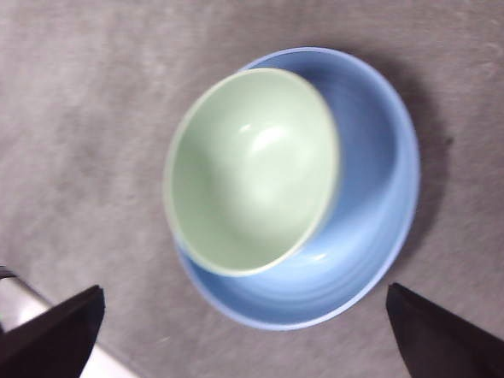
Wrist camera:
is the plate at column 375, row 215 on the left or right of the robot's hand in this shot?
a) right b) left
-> a
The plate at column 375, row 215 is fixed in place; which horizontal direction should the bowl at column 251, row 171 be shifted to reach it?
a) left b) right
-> b
